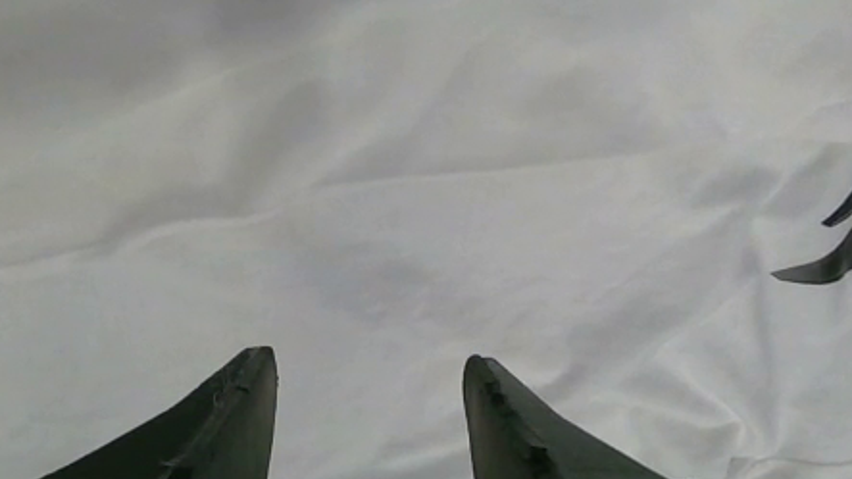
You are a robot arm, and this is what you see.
Question: my fingertips and the white cloth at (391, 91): how far apart?
[A] 4 inches
[B] 2 inches
Answer: A

